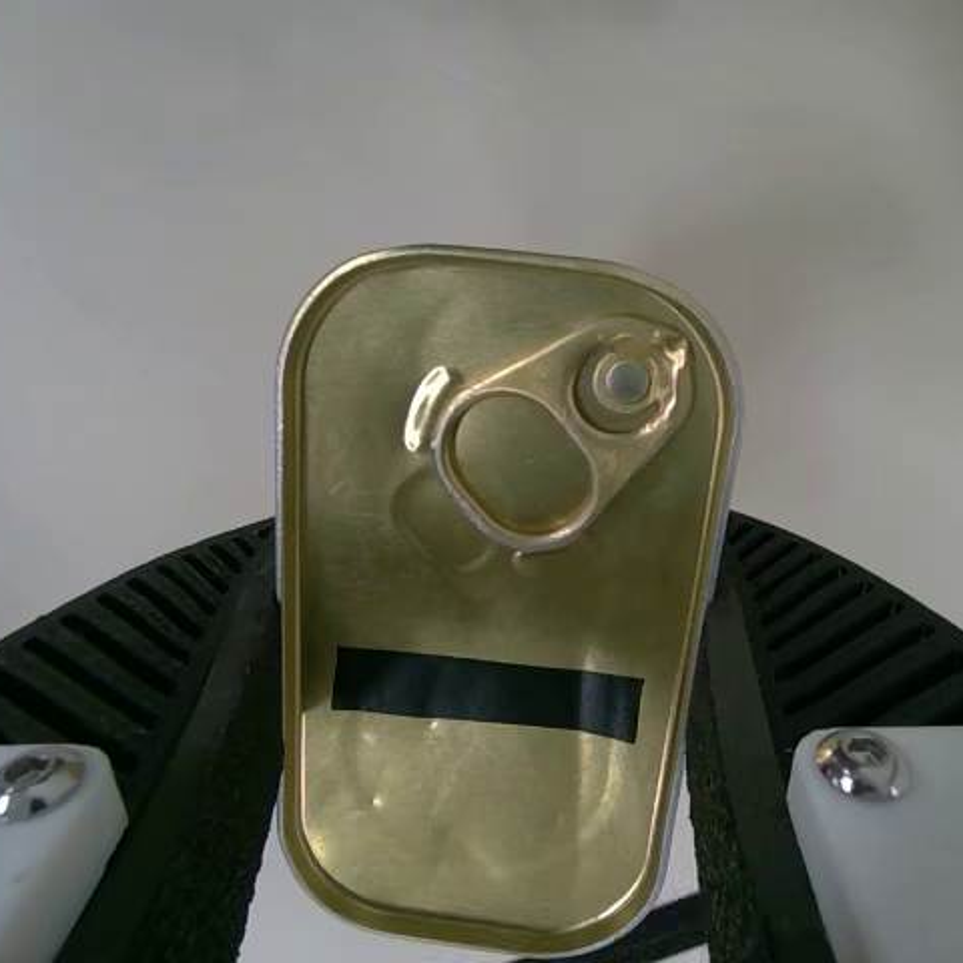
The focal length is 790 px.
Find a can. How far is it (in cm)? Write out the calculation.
Position in the image: (506, 426)
Opposite edges: (280, 579), (701, 621)
Size in the image = √((701 − 280)² + (621 − 579)²) = 423 px
Real size ≈ 5.2 cm
Distance = focal length × real size ÷ size in the image = 790 × 5.2 ÷ 423 = 9.7 cm
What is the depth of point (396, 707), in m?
0.100
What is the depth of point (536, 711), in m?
0.099
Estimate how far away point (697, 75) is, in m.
0.213
